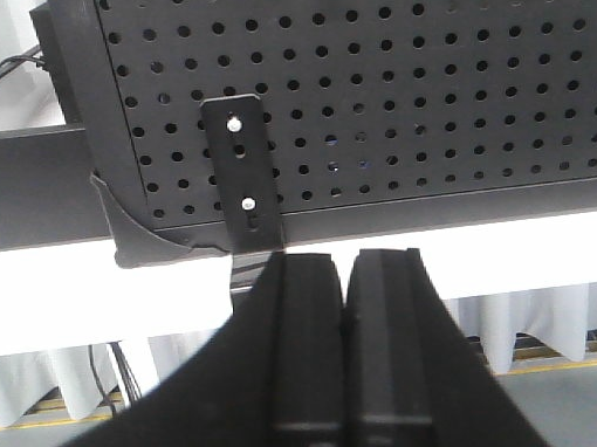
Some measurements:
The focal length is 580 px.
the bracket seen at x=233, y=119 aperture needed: 3.0 cm
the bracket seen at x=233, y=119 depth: 29.3 cm
